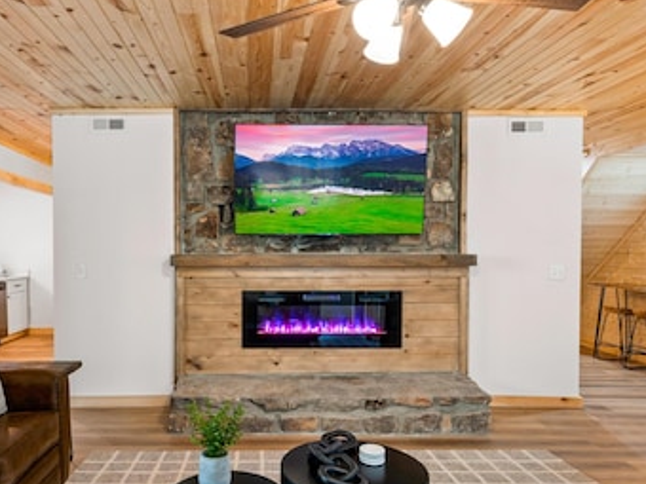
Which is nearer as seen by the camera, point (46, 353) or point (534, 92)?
point (534, 92)

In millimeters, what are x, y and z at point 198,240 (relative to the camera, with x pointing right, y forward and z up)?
(-1070, 4052, 6)

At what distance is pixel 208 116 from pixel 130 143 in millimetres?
675

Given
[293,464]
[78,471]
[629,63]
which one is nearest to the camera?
[293,464]

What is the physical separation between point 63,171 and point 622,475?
4.36 metres

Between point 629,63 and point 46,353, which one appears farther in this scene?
point 46,353

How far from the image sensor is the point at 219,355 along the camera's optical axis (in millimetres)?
3917

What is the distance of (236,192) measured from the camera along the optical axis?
3.98 m

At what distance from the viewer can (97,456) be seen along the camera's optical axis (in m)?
2.83

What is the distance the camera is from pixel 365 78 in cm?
346

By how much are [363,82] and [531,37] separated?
107cm

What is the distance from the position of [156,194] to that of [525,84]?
2.85m

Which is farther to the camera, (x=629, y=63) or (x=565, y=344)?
(x=565, y=344)

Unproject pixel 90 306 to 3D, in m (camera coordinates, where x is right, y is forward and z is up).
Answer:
(-1.94, 3.84, -0.54)

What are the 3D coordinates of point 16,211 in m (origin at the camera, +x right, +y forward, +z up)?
(-4.49, 6.73, 0.43)

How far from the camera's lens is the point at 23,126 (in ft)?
14.1

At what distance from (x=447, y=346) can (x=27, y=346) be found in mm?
5226

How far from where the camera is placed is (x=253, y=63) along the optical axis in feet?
10.2

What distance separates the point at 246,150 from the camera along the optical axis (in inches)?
156

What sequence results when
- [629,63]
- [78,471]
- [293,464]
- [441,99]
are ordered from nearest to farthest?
[293,464] < [78,471] < [629,63] < [441,99]

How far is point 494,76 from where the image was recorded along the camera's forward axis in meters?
3.51

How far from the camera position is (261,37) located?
2716 mm

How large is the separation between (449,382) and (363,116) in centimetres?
224
